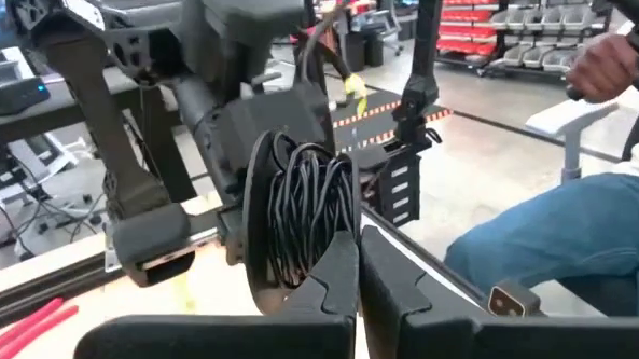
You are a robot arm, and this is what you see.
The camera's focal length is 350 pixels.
Question: need distance the seated person at (583,235) to point (387,61)
A: 1540.8 cm B: 834.5 cm C: 451.9 cm D: 2844.9 cm
Answer: C

Question: Compute the depth of the seated person at (583,235) in camera coordinates.
A: 69.5 cm B: 117.8 cm
Answer: A

Question: How far is point (168,304) to point (170,320)?
A: 107.5 cm B: 31.5 cm C: 58.2 cm
Answer: C

Question: Let me check the distance from point (372,120) to point (406,92).
A: 234.2 cm B: 142.2 cm
Answer: A

